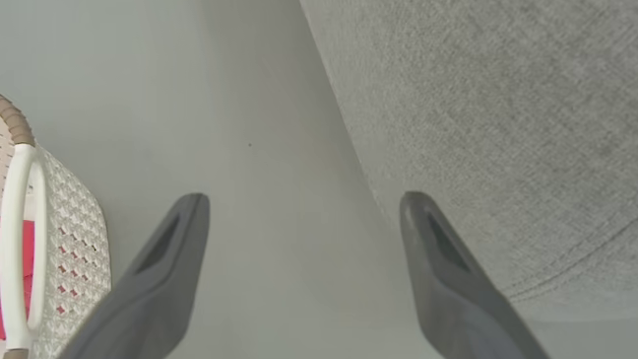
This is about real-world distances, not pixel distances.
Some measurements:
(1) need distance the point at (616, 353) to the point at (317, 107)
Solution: Just about 0.320 metres.
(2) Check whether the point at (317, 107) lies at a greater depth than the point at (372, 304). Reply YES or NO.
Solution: YES
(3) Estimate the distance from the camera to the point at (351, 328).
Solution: It's 0.381 metres away.
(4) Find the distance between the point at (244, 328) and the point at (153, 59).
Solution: My estimate is 0.286 metres.
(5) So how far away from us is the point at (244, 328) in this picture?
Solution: Close to 0.387 metres.
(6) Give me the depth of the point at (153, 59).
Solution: Depth: 0.491 metres.
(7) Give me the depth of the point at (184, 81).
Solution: Roughly 0.480 metres from the viewpoint.
